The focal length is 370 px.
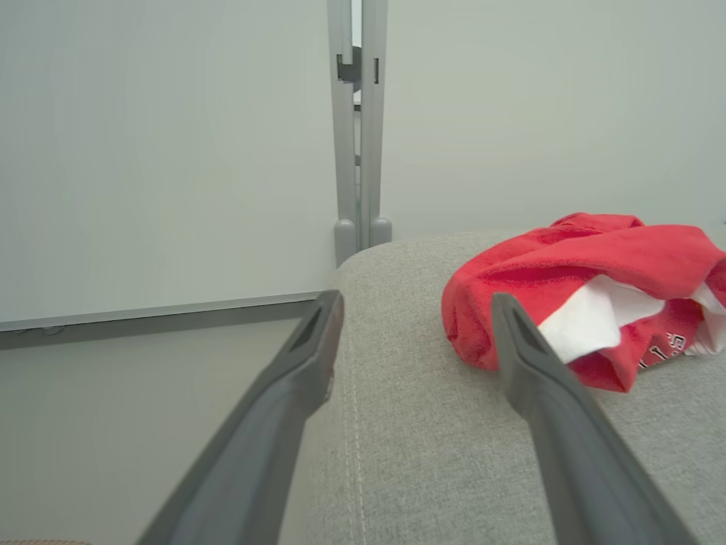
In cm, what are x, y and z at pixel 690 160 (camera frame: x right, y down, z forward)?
(71.5, -24.6, 72.0)

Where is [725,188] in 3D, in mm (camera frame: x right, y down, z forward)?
(868, -203, 776)

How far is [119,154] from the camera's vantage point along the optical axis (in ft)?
1.907

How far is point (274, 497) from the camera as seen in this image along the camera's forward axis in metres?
0.070

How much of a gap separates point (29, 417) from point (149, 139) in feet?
1.603

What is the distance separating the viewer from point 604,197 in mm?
743

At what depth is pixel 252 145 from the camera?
0.601 m

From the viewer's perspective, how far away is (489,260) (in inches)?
9.43

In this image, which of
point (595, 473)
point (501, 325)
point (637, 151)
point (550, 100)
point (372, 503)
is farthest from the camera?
point (637, 151)

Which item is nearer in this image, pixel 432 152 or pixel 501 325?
pixel 501 325

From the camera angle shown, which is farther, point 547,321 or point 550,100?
point 550,100

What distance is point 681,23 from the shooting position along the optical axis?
0.567 m

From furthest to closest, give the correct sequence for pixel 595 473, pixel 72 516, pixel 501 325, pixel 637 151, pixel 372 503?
pixel 637 151
pixel 72 516
pixel 372 503
pixel 501 325
pixel 595 473

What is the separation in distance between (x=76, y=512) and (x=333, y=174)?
602 millimetres

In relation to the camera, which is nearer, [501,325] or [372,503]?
[501,325]

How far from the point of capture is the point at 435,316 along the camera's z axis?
0.295 meters

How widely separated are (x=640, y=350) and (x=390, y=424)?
15.2 cm

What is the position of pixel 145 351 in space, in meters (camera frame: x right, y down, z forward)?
(-0.412, 0.152, 0.748)

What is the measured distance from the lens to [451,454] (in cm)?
20.4

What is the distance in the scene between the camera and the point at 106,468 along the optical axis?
0.559m

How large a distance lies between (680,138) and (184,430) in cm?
108.0

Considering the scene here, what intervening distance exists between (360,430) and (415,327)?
3.47 inches

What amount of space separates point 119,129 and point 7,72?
141mm
